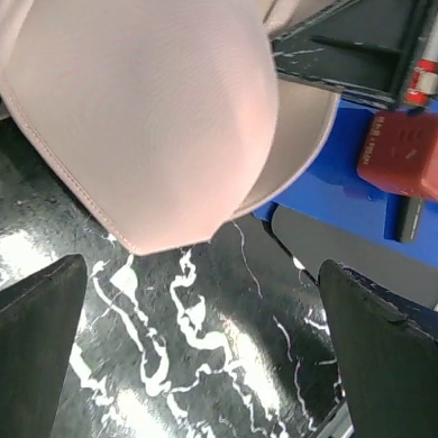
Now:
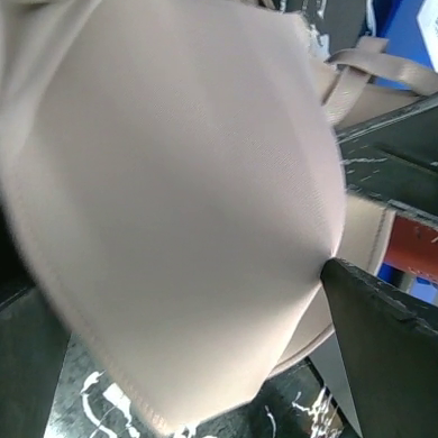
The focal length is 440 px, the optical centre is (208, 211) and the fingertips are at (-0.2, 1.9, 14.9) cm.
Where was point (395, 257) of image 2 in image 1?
[384, 180]
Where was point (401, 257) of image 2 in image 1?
[388, 178]
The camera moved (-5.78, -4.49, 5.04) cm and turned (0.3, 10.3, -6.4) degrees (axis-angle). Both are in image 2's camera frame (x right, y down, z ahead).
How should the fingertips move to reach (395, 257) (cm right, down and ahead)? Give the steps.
Match in image 1: (384, 180)
Lens distortion: small
Without the rotation = (384, 180) rotated by (-0.3, -10.3, 6.4) degrees = (300, 198)
Parallax in x = 300 − 395 = -95 px
Pixels from centre = 300 − 208 = 92 px
Depth = (focal length × move right − pixels from centre × move ahead) ÷ parallax = (440 × (-5.78) − 92 × 5.04) ÷ (-95) = (-2543.2 − 463.68) ÷ (-95) = -3006.88 ÷ (-95) = 31.7 cm
Right of the camera ≈ 13.6 cm
Down from the camera ≈ 3.3 cm
From the fingertips = (right, down, depth) − fingertips = (13.6, 3.3, 31.7) − (-0.2, 1.9, 14.9) = (13.8, 1.4, 16.8) cm
If I closed now, would that point be between the fingertips? no
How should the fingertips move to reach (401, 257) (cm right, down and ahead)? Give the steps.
Match in image 1: (388, 178)
Lens distortion: small
Without the rotation = (388, 178) rotated by (-0.3, -10.3, 6.4) degrees = (303, 197)
Parallax in x = 303 − 401 = -98 px
Pixels from centre = 303 − 208 = 95 px
Depth = (focal length × move right − pixels from centre × move ahead) ÷ parallax = (440 × (-5.78) − 95 × 5.04) ÷ (-98) = (-2543.2 − 478.8) ÷ (-98) = -3022 ÷ (-98) = 30.8 cm
Right of the camera = (x − centre x) × depth ÷ focal length = (401 − 208) × 30.8 ÷ 440 = 13.5 cm
Down from the camera = (y − centre y) × depth ÷ focal length = (257 − 211) × 30.8 ÷ 440 = 3.2 cm
From the fingertips = (right, down, depth) − fingertips = (13.5, 3.2, 30.8) − (-0.2, 1.9, 14.9) = (13.7, 1.3, 15.9) cm
If I closed now, would that point be between the fingertips? no
